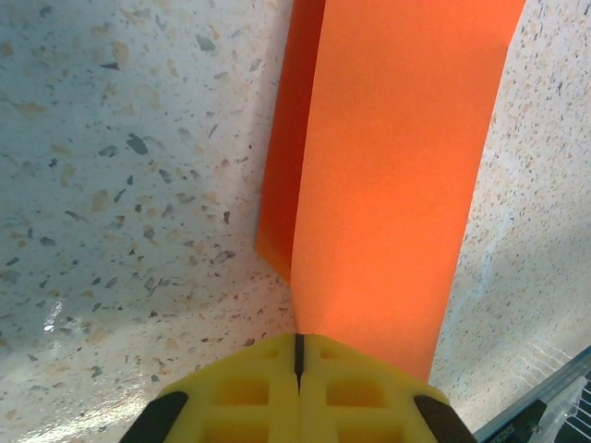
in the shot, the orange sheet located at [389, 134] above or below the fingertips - above
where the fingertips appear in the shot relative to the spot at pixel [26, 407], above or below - above
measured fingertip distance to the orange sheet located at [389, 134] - 0.073 meters
